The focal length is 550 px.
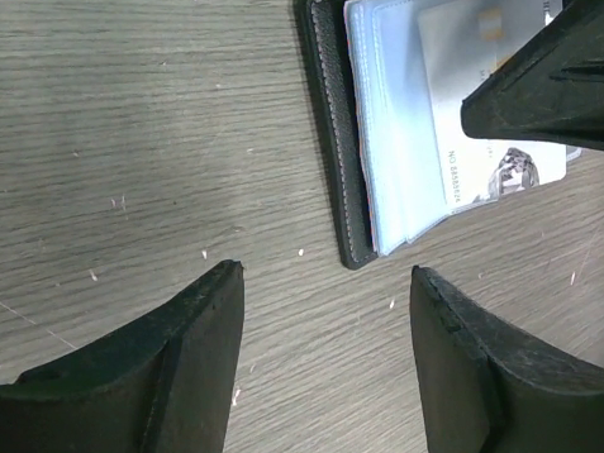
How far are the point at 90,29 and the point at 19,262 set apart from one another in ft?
0.211

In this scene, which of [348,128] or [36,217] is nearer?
[36,217]

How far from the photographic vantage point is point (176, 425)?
0.088 meters

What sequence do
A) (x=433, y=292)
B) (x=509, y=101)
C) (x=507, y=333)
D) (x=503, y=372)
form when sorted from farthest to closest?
(x=509, y=101)
(x=433, y=292)
(x=507, y=333)
(x=503, y=372)

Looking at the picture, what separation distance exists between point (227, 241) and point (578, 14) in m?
0.126

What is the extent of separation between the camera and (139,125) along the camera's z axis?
158mm

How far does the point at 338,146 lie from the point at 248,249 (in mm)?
48

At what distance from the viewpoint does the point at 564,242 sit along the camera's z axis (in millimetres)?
315

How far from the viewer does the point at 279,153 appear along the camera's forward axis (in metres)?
0.187

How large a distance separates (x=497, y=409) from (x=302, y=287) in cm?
14.0

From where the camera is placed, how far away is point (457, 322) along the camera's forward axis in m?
0.100

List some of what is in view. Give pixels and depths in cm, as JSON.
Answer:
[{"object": "grey wood-grain counter", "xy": [25, 93], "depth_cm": 14.0}]

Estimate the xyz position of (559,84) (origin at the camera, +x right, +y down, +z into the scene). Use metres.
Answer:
(0.078, -0.043, 0.160)

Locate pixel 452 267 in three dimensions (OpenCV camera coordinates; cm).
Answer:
(7.2, 2.0, 25.8)

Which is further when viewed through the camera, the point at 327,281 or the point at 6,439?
the point at 327,281

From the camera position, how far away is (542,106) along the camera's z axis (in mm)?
167

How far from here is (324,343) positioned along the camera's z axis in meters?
0.221

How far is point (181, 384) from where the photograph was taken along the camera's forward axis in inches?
3.58
